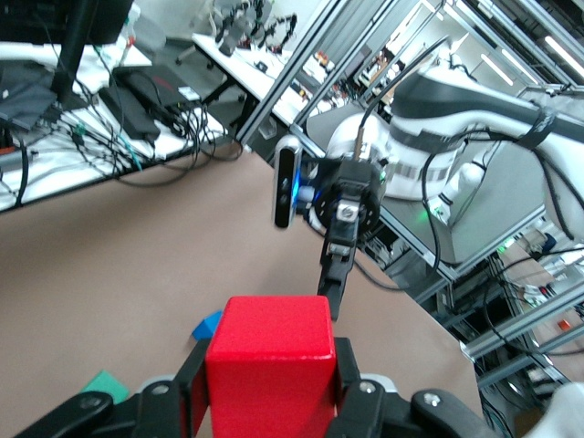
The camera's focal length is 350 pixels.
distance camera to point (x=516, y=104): 17.2 in
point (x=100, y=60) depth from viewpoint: 40.9 in
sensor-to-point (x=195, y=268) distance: 31.1 in
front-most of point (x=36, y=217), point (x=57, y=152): point (x=36, y=217)
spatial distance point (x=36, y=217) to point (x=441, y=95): 27.5 in
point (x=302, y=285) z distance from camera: 39.2 in
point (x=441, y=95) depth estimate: 17.6 in
